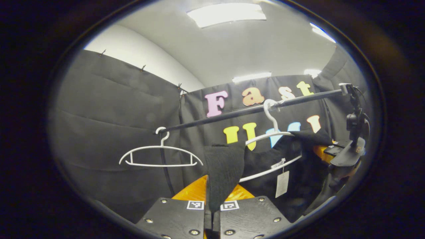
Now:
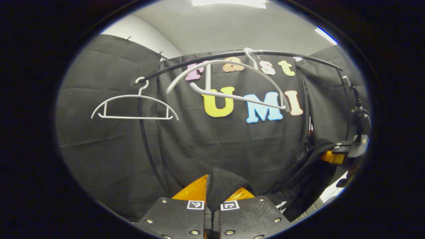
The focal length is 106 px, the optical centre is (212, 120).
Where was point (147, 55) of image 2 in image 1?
[166, 89]
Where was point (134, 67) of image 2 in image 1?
[154, 102]
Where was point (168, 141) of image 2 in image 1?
[191, 176]
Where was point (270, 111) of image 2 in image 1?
hidden
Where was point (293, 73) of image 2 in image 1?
[313, 94]
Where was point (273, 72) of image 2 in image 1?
[293, 98]
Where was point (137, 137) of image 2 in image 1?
[160, 171]
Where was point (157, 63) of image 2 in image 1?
[178, 96]
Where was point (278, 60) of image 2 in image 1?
[296, 82]
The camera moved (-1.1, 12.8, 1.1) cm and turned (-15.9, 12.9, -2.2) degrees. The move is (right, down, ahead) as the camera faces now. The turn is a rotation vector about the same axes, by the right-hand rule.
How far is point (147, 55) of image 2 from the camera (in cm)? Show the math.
In image 1: (166, 89)
Lens distortion: too large to triangulate
Estimated depth ≈ 88.3 cm
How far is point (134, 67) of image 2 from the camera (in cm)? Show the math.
In image 1: (154, 102)
Lens distortion: too large to triangulate
Estimated depth ≈ 73.3 cm
